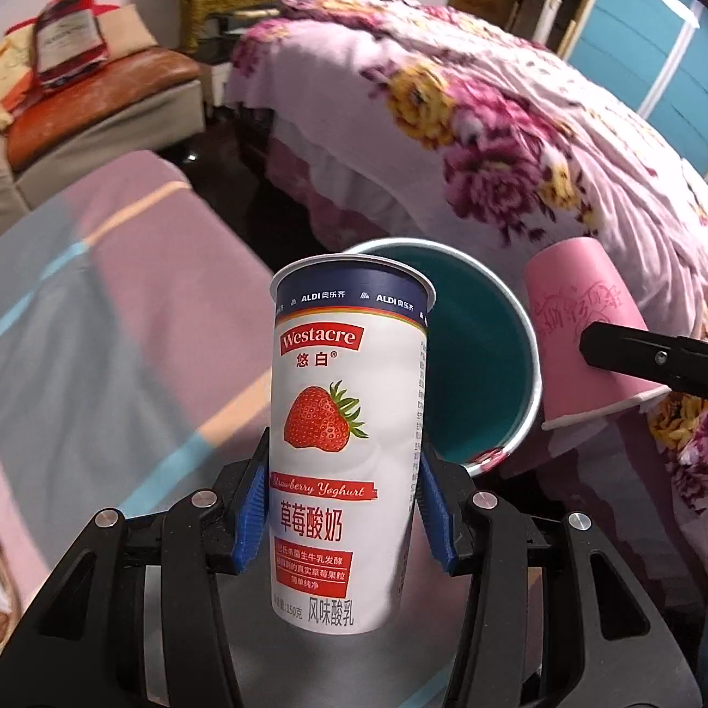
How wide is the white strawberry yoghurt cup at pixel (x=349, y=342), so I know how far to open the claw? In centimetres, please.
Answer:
4.3
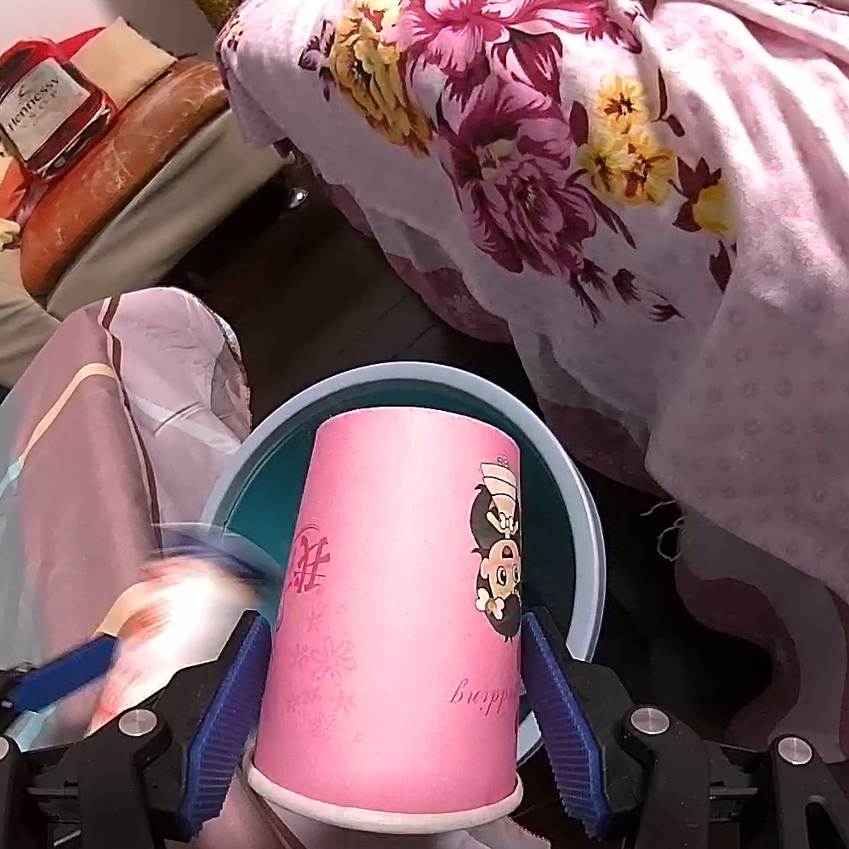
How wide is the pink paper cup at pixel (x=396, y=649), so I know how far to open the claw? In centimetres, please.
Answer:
5.1
